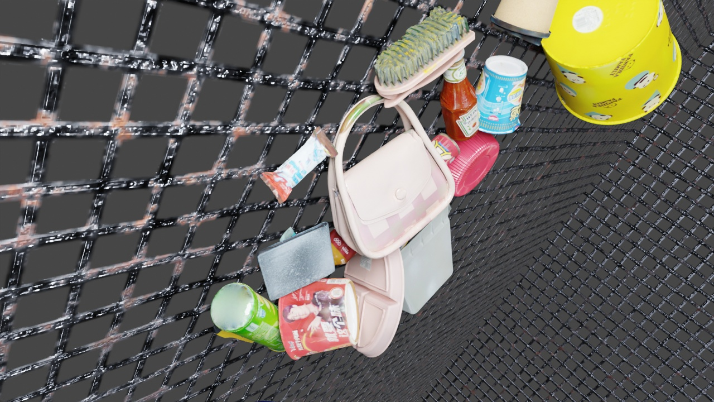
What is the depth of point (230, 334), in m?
0.86
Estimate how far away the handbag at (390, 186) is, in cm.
75.2
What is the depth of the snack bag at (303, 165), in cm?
65.3
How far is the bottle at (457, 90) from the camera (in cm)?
81.1
